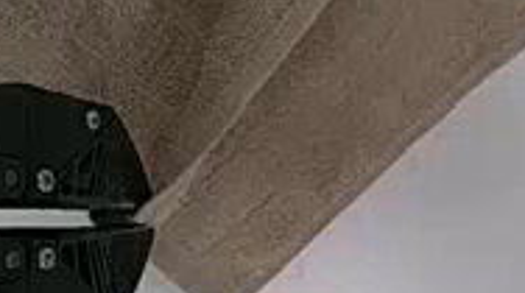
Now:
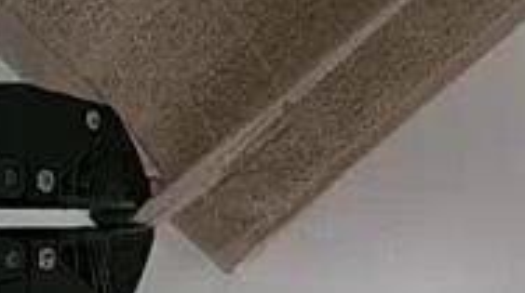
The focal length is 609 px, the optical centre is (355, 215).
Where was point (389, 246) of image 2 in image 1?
[362, 289]
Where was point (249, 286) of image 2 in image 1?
out of view
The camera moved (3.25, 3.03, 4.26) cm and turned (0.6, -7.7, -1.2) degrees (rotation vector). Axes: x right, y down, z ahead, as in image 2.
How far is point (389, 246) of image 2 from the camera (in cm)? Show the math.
In image 1: (362, 289)
Lens distortion: small
With the camera's turn undone = (362, 289) rotated by (-0.6, 7.7, 1.2) degrees = (443, 297)
Disparity in x = 443 - 389 = 54 px
Pixels from centre = 443 - 355 = 88 px
Depth = (focal length * move right - pixels from centre * move ahead) / disparity = (609 * 3.25 - 88 * 4.26) / 54 = (1979.25 - 374.88) / 54 = 1604.37 / 54 = 29.7 cm
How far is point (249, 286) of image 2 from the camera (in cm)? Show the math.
In image 1: out of view, so can't triangulate
Depth by eye ~ 28.3 cm
